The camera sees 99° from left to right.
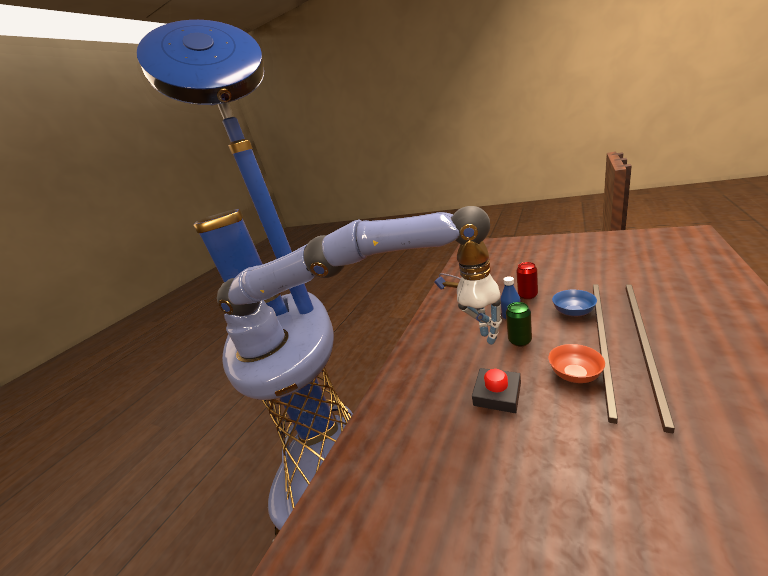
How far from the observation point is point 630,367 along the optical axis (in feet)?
2.626

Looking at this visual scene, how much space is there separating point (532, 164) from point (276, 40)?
404.7 centimetres

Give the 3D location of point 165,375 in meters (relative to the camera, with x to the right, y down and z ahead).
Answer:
(-1.797, 0.720, 2.706)

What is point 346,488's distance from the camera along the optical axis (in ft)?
2.300

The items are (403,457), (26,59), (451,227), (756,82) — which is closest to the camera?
(451,227)

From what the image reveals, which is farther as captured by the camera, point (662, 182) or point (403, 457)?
point (662, 182)

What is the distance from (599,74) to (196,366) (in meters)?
4.894

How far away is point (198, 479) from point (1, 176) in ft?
12.519

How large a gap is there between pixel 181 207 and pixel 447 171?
12.694ft

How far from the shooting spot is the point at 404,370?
981mm

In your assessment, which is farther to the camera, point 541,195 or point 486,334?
point 541,195

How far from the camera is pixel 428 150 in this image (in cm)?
465.3

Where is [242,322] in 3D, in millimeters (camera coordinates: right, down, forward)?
(-386, 94, 897)

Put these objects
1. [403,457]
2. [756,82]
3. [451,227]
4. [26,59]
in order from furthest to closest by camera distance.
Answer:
[26,59]
[756,82]
[403,457]
[451,227]

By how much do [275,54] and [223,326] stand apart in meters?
4.186

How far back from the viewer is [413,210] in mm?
5216

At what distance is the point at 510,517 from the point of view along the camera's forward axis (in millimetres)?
582

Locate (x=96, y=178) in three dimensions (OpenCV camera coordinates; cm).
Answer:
(-340.6, -129.7, 389.8)

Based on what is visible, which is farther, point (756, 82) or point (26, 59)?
point (26, 59)

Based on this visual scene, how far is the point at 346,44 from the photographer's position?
441.1 cm

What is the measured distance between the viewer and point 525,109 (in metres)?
3.935

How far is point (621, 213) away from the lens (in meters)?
1.634

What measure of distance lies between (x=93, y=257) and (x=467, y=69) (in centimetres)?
499.0
